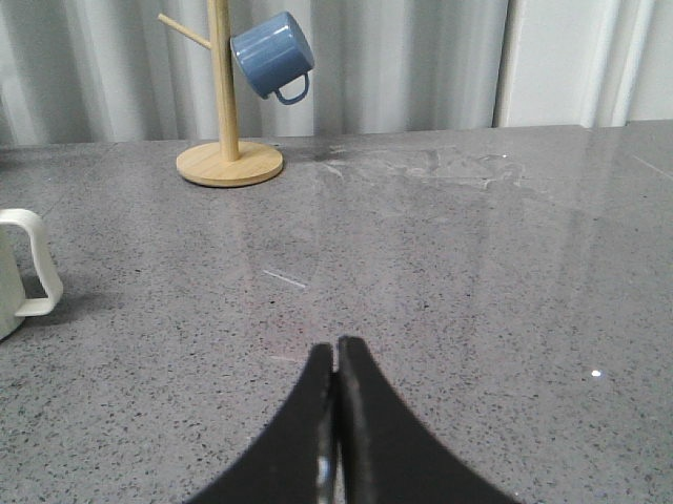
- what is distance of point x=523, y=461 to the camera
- 253 millimetres
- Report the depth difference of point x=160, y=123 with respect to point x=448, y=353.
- 430 millimetres
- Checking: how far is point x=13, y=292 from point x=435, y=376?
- 279 millimetres
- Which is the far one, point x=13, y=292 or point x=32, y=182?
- point x=32, y=182
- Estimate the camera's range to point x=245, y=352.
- 328 millimetres
